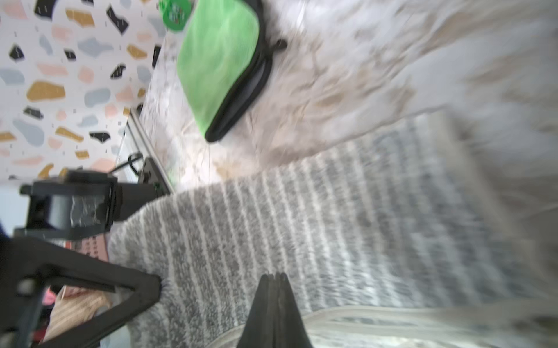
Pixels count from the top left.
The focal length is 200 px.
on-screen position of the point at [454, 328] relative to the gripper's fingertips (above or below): below
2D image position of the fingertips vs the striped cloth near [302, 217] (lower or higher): lower
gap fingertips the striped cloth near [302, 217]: 6.8 cm
